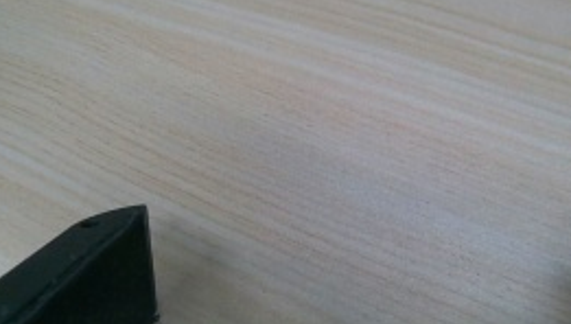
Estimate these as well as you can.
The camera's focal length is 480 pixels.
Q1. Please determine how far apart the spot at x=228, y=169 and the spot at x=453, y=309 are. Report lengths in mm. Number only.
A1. 60

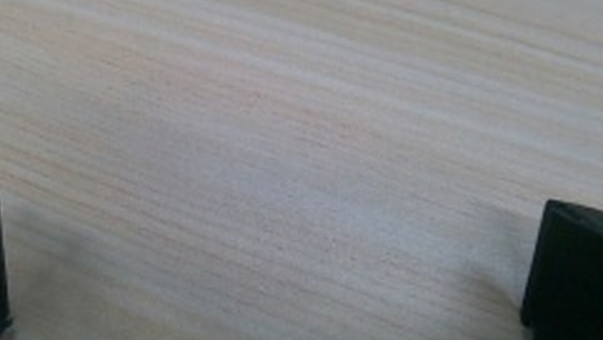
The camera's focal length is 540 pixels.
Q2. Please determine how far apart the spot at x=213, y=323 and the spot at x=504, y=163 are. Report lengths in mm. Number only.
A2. 69

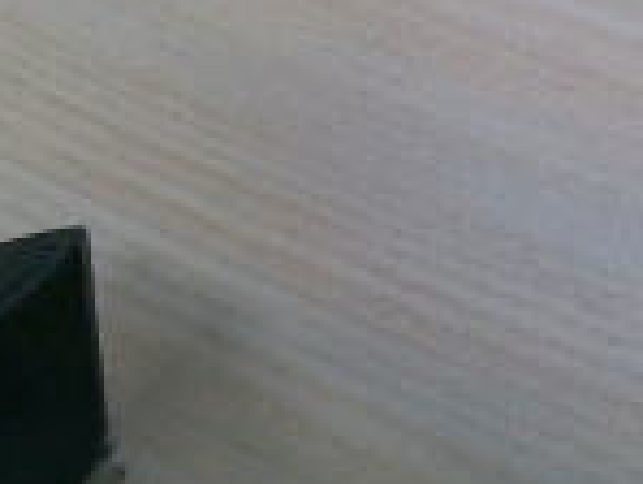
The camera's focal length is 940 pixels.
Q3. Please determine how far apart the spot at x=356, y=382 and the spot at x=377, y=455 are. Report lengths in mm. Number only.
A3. 8

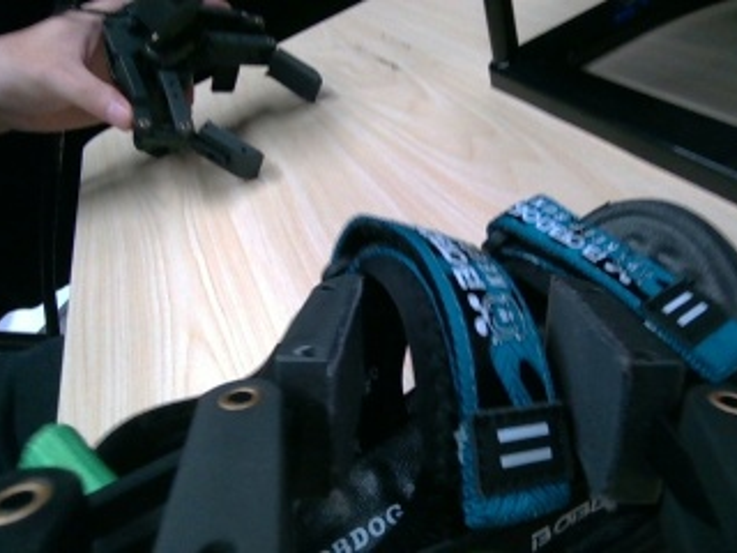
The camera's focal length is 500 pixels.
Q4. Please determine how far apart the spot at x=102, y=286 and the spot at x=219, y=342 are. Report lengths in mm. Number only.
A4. 116

